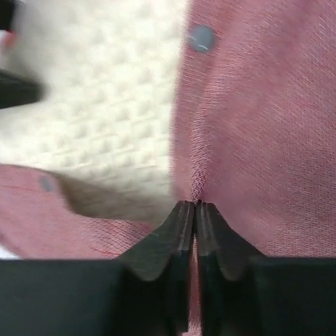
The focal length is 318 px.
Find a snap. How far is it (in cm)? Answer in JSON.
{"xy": [200, 37], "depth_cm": 14.0}
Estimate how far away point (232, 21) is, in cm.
13.4
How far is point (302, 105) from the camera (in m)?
0.14
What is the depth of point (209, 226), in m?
0.11
